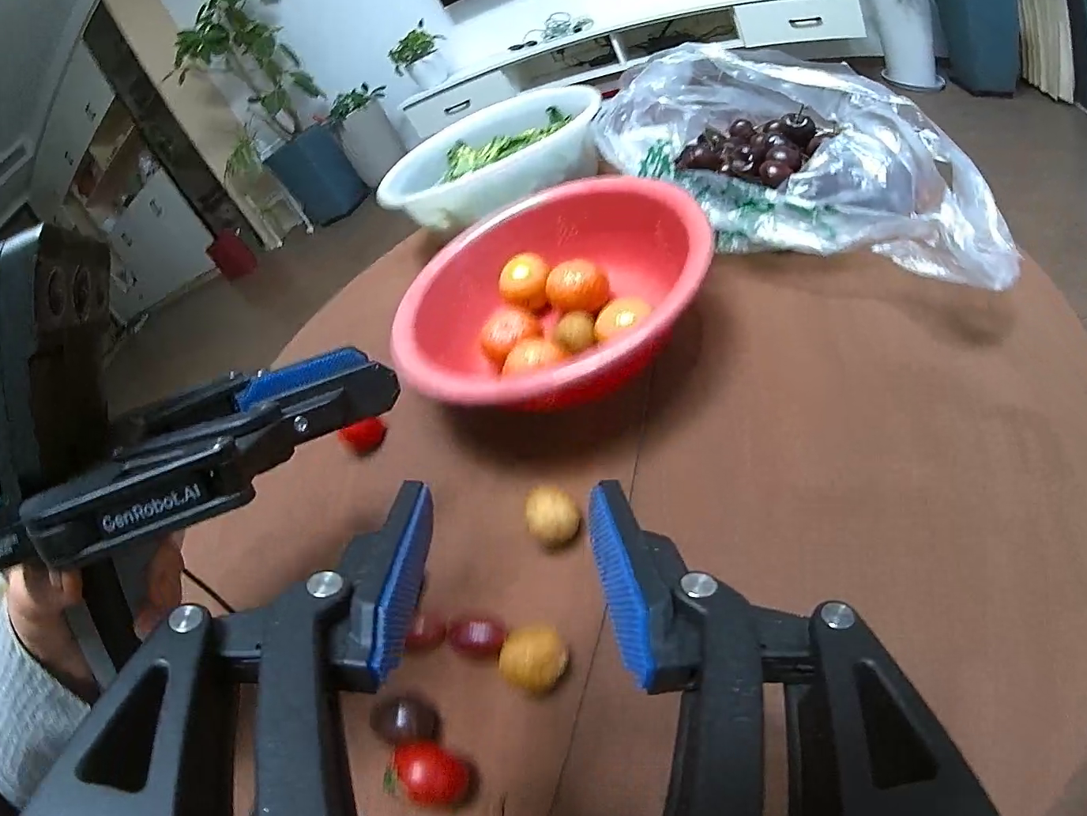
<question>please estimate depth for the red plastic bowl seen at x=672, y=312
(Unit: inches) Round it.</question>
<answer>8</answer>
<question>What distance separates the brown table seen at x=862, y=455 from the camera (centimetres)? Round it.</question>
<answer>17</answer>
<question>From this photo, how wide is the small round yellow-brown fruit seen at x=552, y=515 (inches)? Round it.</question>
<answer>1</answer>
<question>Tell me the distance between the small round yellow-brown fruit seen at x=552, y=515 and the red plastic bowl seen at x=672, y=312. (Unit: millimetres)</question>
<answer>103</answer>
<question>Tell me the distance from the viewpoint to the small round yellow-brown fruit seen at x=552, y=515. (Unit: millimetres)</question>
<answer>205</answer>
